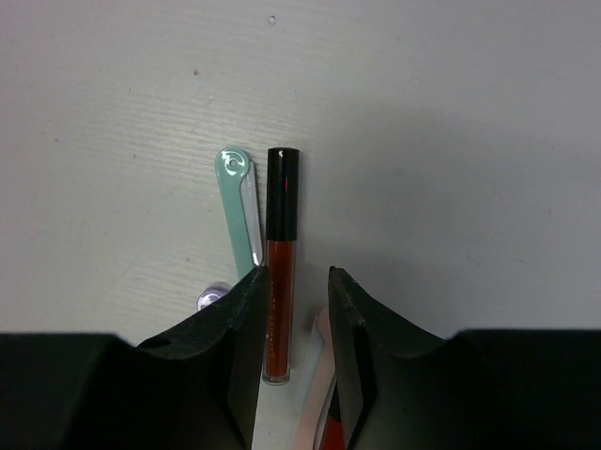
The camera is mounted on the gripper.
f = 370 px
Please compute the straight-line distance between the spot at pixel (x=40, y=277) and the spot at pixel (x=594, y=322). In mm, please. A rough figure will do. 251
Give me the direct distance from the spot at pixel (x=245, y=390) to the spot at pixel (x=135, y=141). In mm, please. A rough figure will do. 121
Checking: how far is the spot at pixel (x=594, y=322) from my camera right now in mm? A rough figure will do. 161
If you measured straight from the spot at pixel (x=523, y=41) to the spot at pixel (x=212, y=234) with a ruler, what would you get in mm? A rough figure will do. 152
The spot at pixel (x=296, y=21): how much farther than the spot at pixel (x=245, y=390) in mm? A rough figure will do. 67
Would the spot at pixel (x=212, y=234) be more than 350 mm from the camera in this shot? (Y/N) N.
